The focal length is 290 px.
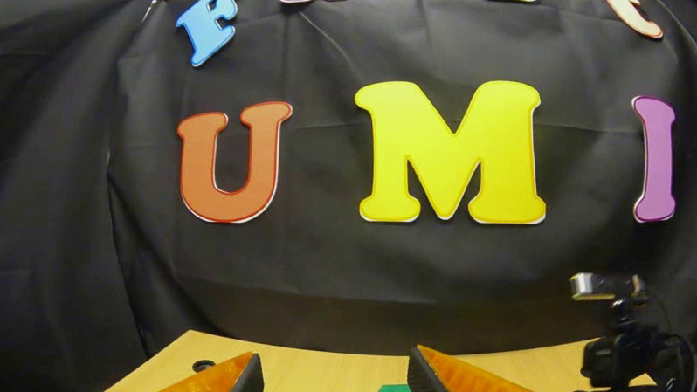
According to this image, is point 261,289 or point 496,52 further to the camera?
point 261,289

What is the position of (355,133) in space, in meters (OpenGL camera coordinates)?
(0.013, 0.124, -0.473)

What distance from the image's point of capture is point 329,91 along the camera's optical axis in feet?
1.53

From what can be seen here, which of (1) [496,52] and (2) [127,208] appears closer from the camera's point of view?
(1) [496,52]

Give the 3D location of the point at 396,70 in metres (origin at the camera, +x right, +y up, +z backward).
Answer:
(0.087, 0.252, -0.443)

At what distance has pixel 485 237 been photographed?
0.47 meters

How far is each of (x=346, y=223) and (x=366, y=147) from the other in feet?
0.51

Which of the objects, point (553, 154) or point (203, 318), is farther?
point (203, 318)

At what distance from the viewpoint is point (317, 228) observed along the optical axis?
50.8 centimetres

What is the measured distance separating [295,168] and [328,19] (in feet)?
1.13

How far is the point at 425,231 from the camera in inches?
19.05

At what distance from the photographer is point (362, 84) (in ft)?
1.50

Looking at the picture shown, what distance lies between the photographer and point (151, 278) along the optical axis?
578 millimetres

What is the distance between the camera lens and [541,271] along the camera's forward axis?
17.90 inches

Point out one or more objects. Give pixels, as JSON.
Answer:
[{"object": "stand", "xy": [620, 334]}]

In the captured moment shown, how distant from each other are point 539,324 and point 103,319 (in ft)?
3.68

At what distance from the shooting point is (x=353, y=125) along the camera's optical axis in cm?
47.2

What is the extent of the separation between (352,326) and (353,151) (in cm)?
39.9
